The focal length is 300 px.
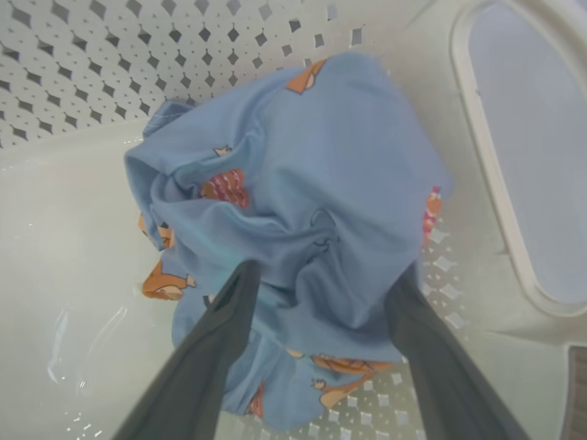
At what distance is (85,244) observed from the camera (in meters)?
0.188

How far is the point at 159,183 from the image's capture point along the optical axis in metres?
0.126

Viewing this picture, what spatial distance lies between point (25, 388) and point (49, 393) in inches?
0.50

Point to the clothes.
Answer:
(316, 195)

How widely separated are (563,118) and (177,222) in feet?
1.233

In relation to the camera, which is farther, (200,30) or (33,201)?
(33,201)

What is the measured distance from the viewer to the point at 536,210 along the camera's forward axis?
26.1cm

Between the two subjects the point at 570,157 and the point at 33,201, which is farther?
the point at 570,157

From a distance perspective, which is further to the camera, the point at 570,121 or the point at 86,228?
the point at 570,121

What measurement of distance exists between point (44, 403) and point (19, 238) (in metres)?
0.092

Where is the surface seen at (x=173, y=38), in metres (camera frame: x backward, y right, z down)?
(-0.117, -0.045, -0.069)

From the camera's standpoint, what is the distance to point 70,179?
0.596ft

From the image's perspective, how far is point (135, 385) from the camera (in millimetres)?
185

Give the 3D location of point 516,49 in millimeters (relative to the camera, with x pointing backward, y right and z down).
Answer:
(-269, 221, -170)

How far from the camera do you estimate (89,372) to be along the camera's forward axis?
182 mm

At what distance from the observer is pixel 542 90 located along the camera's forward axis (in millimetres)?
273

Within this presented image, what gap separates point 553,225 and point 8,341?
420 millimetres

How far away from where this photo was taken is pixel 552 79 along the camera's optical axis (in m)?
0.278
